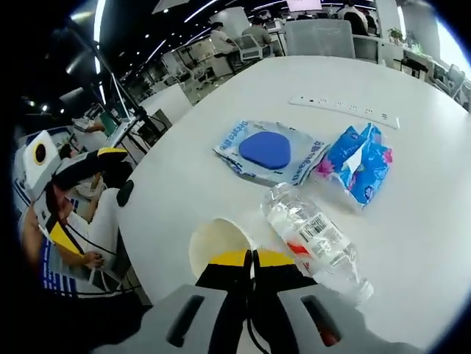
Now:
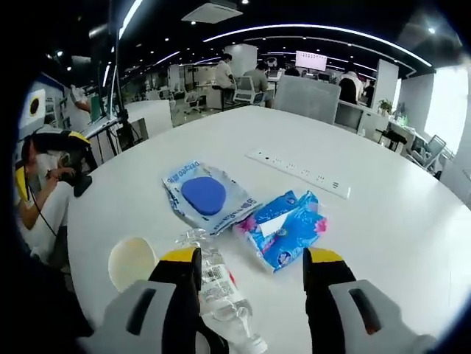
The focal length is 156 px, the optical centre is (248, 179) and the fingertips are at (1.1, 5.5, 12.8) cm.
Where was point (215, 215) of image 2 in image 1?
[288, 166]
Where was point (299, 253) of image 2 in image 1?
[378, 185]
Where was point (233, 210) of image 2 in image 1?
[305, 156]
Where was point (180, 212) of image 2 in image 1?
[249, 174]
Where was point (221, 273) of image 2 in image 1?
[324, 221]
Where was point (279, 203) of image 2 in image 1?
[345, 140]
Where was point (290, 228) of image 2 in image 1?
[366, 162]
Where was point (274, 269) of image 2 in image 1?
[363, 205]
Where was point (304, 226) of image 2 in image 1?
[375, 159]
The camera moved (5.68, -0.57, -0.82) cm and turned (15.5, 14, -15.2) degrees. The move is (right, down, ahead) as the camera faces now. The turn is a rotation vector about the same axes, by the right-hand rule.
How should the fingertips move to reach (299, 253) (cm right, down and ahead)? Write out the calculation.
In image 1: (378, 185)
Lens distortion: too large to triangulate
Estimated depth ≈ 20.0 cm
Right of the camera ≈ 7.4 cm
Down from the camera ≈ 10.7 cm
From the fingertips = (right, down, depth) − fingertips = (7.4, 10.7, 20.0) − (1.1, 5.5, 12.8) = (6.3, 5.2, 7.2) cm
Would the fingertips close on that exact spot? no
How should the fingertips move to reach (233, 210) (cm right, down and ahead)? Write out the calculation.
In image 1: (305, 156)
Lens distortion: too large to triangulate
Estimated depth ≈ 27.0 cm
Right of the camera = (x − centre x) × depth / focal length = (233 − 248) × 27.0 / 156 = -2.6 cm
Down from the camera = (y − centre y) × depth / focal length = (210 − 179) × 27.0 / 156 = 5.4 cm
From the fingertips = (right, down, depth) − fingertips = (-2.6, 5.4, 27.0) − (1.1, 5.5, 12.8) = (-3.7, -0.1, 14.2) cm
Would the fingertips close on that exact spot? no
